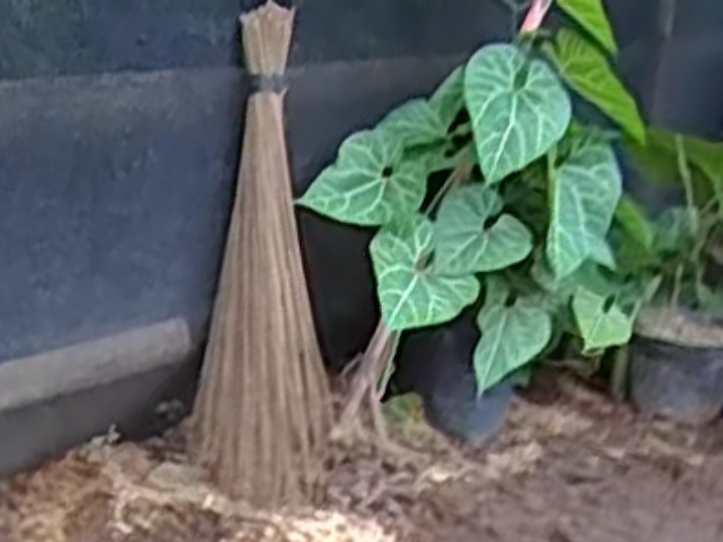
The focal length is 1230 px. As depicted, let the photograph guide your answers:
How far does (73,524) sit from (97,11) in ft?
1.89

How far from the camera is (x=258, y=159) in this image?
1.36 m

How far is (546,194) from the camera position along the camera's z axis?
173.9 cm

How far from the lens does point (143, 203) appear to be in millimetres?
1308

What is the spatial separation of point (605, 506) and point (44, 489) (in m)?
0.74

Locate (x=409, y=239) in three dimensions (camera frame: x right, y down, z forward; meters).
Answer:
(0.060, -0.039, 1.558)

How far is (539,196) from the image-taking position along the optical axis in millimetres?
1748

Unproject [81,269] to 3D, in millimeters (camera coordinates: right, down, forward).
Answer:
(-291, -2, 1265)

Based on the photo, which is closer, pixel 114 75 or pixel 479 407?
pixel 114 75

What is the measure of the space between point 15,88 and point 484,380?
81.7 cm

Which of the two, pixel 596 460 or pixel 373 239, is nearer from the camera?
pixel 373 239

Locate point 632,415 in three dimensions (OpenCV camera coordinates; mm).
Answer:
(429, 229, 2003)

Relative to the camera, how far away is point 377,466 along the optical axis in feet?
5.14

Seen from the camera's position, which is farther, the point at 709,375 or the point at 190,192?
the point at 709,375

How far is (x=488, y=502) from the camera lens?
5.241 feet

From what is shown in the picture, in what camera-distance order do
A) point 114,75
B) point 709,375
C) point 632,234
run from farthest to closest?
point 632,234
point 709,375
point 114,75

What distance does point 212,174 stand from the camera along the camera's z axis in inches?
55.47

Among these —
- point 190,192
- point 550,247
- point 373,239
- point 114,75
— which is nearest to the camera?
point 114,75

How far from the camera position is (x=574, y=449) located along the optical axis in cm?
184.5

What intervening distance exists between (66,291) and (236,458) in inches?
12.43

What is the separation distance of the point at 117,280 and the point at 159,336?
0.328 feet

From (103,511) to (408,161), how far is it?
0.59 m

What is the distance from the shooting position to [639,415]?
197.9cm
